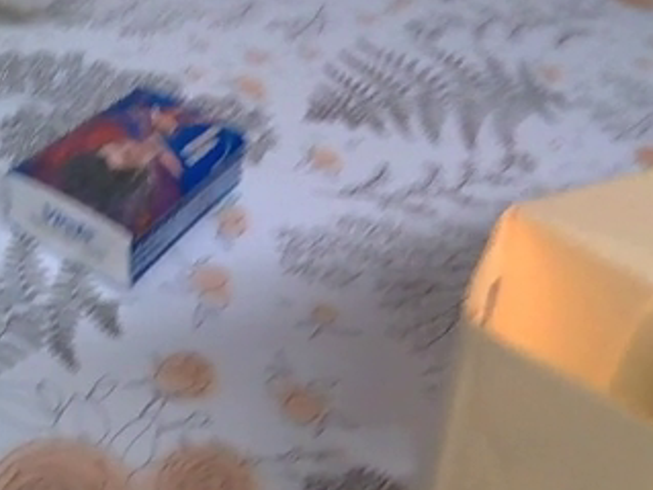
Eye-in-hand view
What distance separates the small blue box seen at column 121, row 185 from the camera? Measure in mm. 266 mm
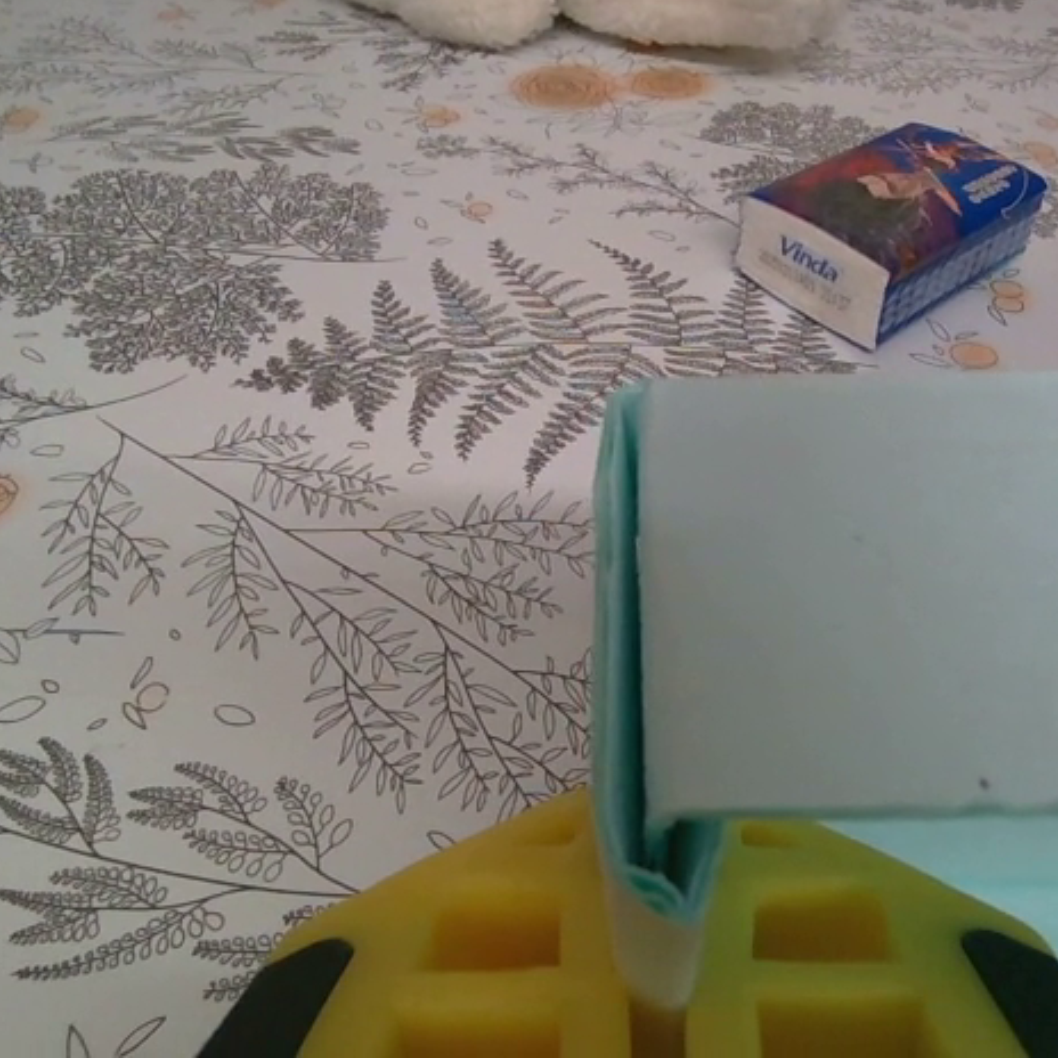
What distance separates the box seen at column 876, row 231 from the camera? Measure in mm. 228 mm
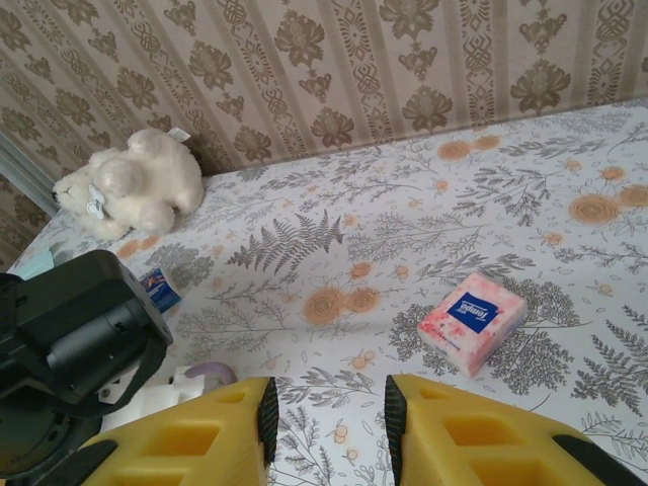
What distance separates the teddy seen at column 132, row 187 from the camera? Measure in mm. 533 mm
